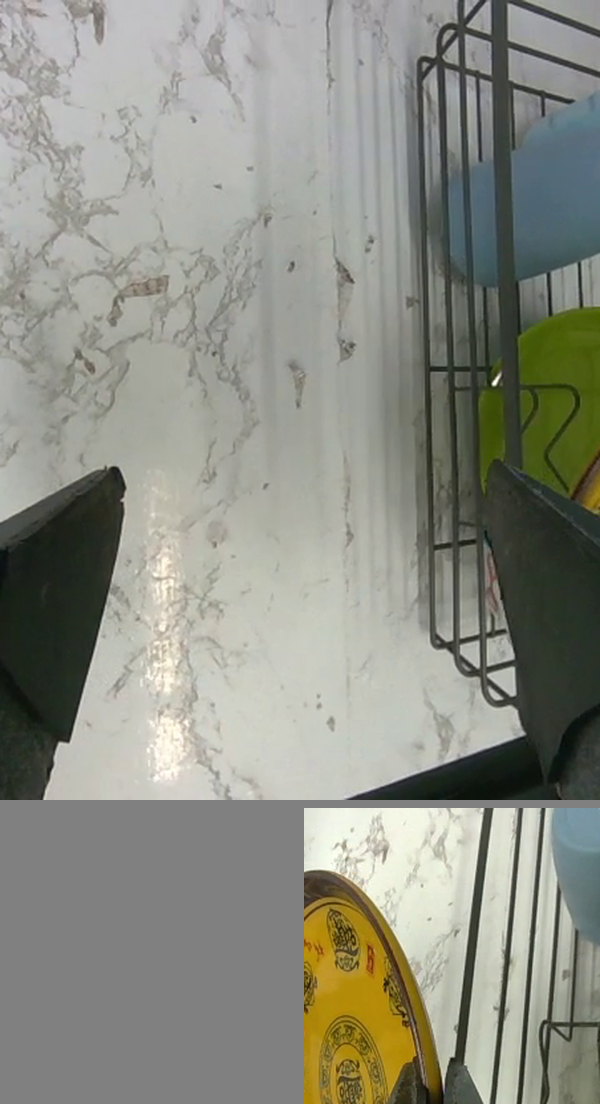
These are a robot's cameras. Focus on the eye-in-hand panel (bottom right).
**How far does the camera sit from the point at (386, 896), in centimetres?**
50.3

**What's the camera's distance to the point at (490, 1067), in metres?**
0.392

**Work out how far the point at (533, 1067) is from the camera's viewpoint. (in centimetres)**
37.7

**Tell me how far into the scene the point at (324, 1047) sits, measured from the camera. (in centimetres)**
20.2

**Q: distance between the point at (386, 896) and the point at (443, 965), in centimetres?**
10.3

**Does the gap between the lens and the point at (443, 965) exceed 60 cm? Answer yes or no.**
No.

